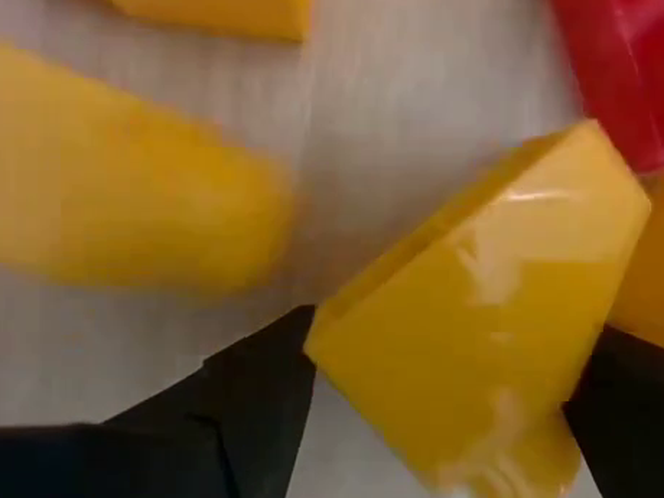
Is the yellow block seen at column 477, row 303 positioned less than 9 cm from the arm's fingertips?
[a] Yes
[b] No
[a] Yes
